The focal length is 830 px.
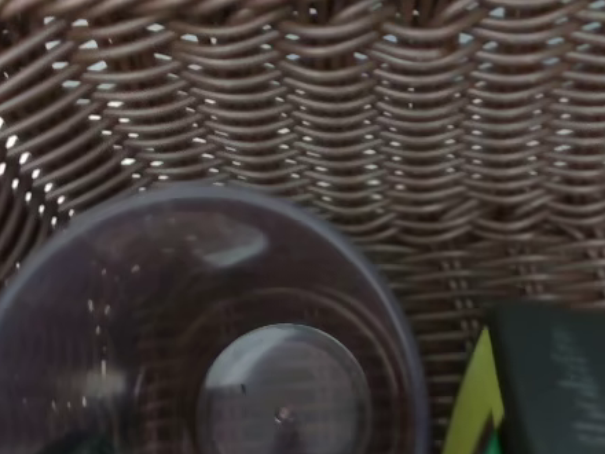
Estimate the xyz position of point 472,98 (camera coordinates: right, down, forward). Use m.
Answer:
(0.040, -0.030, 0.194)

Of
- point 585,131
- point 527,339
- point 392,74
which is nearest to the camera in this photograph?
point 527,339

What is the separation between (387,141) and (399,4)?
0.143 ft

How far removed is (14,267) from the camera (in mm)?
198

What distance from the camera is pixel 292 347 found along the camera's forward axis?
231 millimetres

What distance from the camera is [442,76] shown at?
0.611 ft

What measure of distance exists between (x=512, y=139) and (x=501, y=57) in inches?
1.20

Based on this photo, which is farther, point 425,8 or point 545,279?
point 545,279

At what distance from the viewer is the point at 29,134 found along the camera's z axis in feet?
0.627

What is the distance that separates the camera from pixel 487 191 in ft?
0.733

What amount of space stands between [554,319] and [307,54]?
2.98 inches

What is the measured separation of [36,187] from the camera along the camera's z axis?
0.202m

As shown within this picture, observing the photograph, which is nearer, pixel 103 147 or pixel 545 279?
pixel 103 147

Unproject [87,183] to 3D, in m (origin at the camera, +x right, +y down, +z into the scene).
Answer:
(-0.052, -0.010, 0.208)

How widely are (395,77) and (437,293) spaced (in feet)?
0.231

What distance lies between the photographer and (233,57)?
7.13 inches

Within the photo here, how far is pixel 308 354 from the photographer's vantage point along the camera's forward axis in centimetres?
23.0

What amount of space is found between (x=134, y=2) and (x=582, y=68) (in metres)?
0.099

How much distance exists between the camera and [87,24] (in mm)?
173

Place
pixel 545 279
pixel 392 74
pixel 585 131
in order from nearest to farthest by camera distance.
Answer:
pixel 392 74 < pixel 585 131 < pixel 545 279

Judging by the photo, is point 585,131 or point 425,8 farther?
point 585,131

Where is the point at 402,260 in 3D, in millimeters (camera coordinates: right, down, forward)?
(28, 9, 233)
